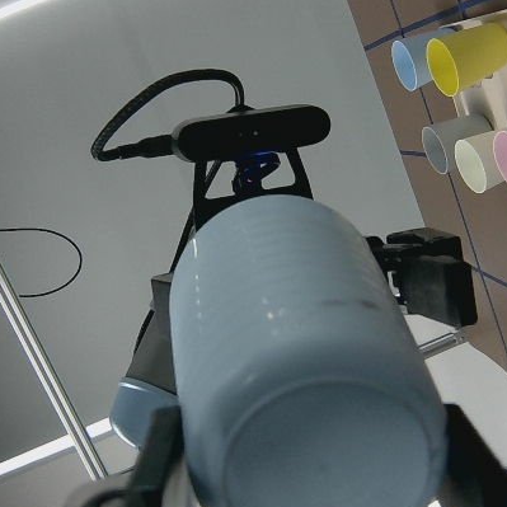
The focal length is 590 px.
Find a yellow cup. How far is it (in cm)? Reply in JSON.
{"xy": [465, 56], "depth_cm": 73.3}
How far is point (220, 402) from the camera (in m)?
0.13
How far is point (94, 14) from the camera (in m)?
2.21
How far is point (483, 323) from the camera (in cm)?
125.5
